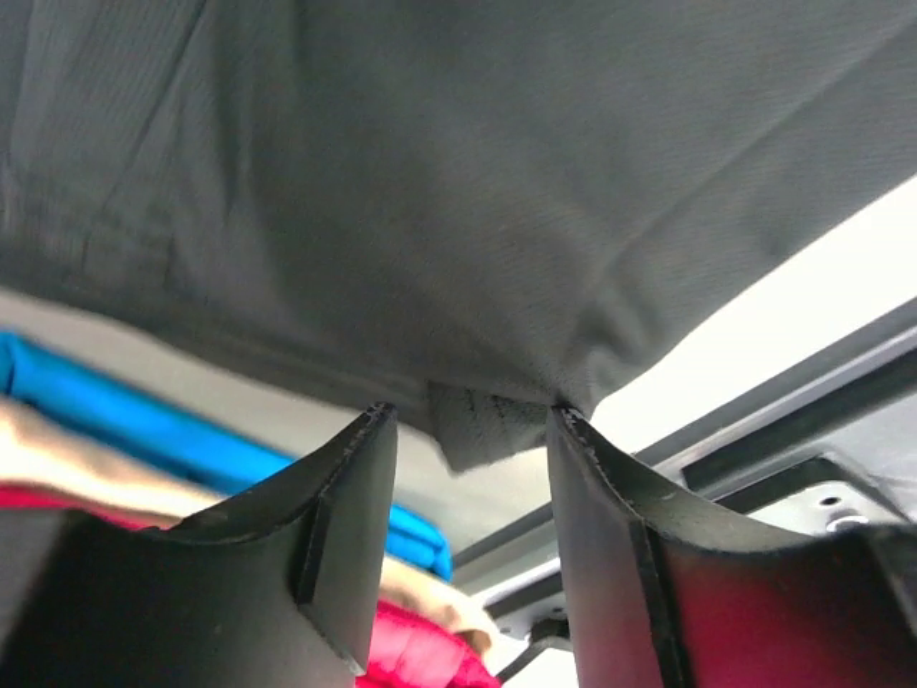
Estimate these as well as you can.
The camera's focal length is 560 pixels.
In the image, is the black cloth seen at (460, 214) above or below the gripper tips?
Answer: Above.
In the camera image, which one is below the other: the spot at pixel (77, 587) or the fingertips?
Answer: The spot at pixel (77, 587).
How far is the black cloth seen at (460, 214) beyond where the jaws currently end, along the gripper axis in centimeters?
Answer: 2.4 centimeters.
